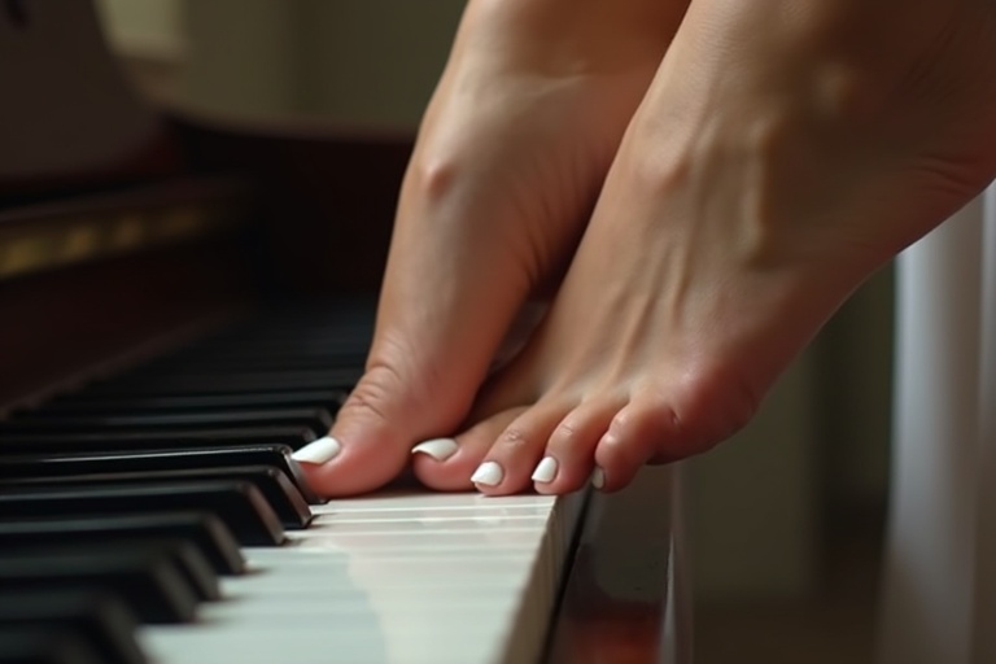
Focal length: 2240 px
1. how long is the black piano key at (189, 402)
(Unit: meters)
roughly 0.090 meters
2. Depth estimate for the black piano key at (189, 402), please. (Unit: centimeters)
roughly 61.6 centimeters
